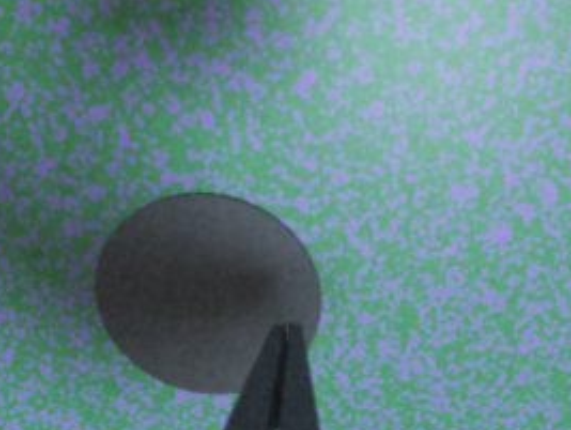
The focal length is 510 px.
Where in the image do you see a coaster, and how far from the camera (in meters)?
(204, 289), 0.220 meters

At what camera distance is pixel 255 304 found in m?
0.221

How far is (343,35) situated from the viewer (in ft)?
0.618

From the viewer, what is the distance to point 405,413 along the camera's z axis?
241 mm

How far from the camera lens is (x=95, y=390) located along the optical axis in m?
0.246

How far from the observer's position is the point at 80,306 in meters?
0.231

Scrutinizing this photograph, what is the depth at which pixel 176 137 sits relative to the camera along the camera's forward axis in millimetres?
204

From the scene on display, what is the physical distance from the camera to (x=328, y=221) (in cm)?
21.1

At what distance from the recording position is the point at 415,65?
0.190 meters
